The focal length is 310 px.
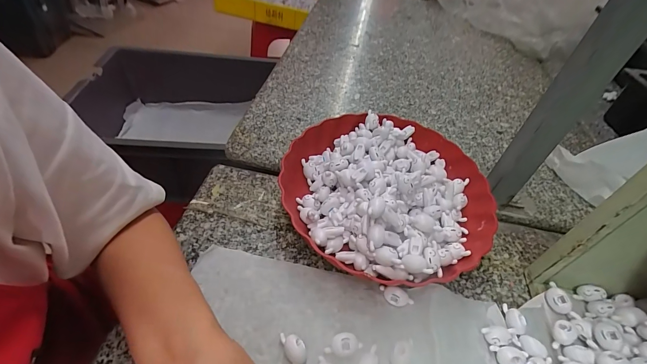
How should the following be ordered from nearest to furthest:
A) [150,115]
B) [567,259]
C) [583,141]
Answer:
1. [567,259]
2. [583,141]
3. [150,115]

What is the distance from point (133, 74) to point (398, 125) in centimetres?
79.0

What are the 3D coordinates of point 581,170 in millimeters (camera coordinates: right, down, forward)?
(369, -16, 450)

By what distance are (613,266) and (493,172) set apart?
14.7 cm

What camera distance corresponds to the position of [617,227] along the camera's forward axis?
0.869ft

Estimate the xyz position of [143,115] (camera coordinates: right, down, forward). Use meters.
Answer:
(-0.536, -0.198, 0.937)

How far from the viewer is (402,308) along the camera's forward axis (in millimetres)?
314

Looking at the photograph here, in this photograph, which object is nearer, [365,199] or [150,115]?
[365,199]

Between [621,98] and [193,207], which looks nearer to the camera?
[193,207]

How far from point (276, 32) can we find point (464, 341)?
1807mm

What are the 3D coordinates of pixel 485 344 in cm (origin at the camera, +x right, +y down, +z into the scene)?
(15.4, 15.5, 30.0)

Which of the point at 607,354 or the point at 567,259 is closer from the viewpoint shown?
the point at 607,354

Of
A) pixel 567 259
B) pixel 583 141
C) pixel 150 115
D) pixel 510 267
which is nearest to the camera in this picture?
pixel 567 259

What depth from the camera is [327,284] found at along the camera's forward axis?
1.070 feet

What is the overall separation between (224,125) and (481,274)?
0.804 meters

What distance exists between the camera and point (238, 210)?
1.243 feet

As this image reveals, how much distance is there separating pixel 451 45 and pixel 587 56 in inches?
22.27

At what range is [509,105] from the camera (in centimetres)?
61.5

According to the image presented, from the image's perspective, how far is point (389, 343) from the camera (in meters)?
0.284

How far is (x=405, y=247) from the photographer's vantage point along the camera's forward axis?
0.319 meters

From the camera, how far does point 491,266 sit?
0.365m

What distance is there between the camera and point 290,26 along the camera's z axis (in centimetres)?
163.7

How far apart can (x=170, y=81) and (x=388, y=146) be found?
2.387 feet
